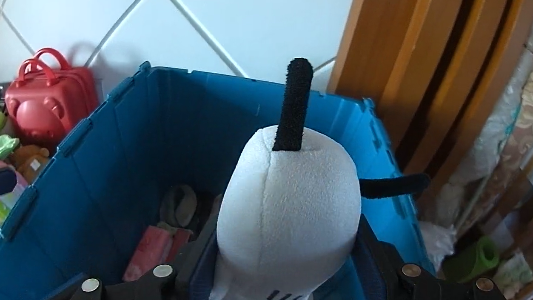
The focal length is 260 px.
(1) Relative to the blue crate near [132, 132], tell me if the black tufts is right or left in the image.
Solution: right
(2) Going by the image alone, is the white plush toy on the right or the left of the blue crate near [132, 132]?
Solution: right
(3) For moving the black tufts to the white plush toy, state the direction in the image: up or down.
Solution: down
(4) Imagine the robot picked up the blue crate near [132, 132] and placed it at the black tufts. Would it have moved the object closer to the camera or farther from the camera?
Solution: closer
